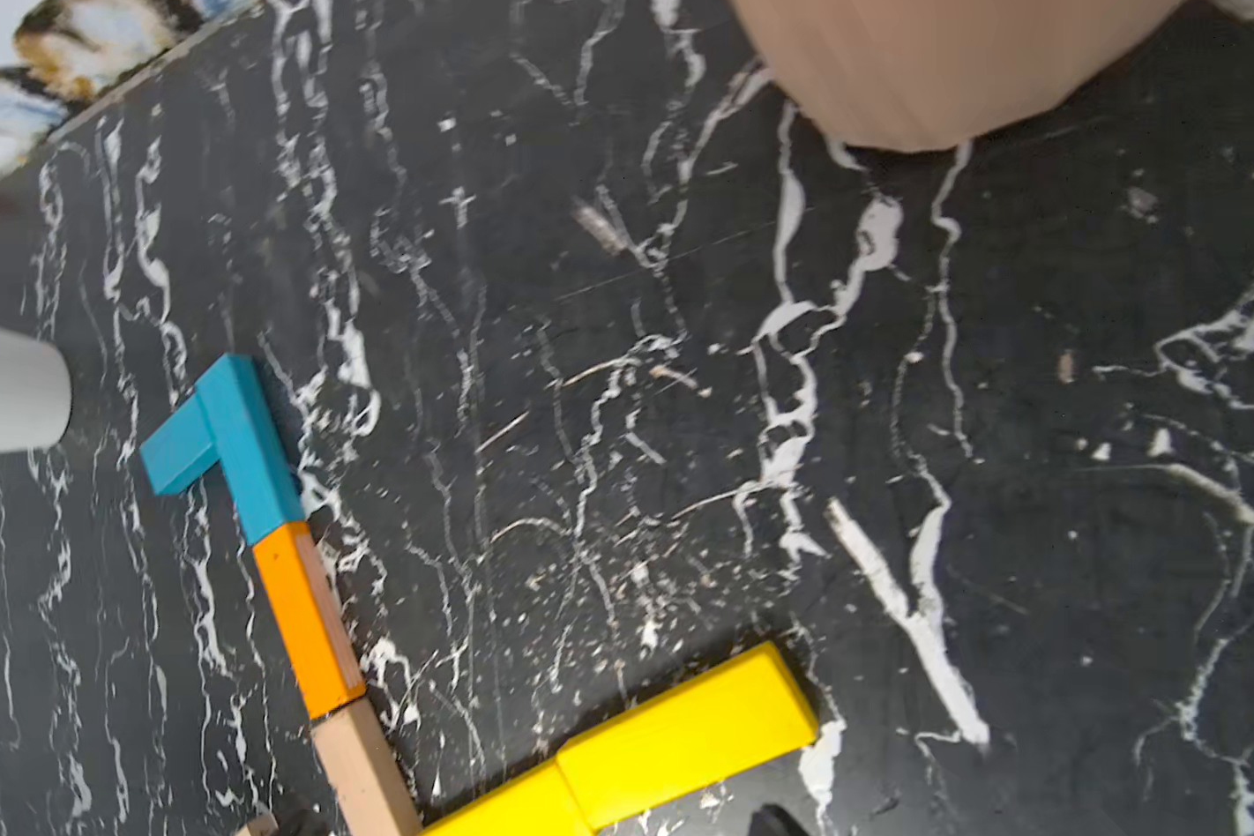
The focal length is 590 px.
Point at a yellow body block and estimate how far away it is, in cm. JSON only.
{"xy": [732, 720], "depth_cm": 19.8}
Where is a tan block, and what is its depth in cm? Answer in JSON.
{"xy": [355, 753], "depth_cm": 27.8}
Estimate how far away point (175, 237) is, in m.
0.345
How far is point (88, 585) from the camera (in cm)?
40.5
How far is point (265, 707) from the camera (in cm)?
32.9
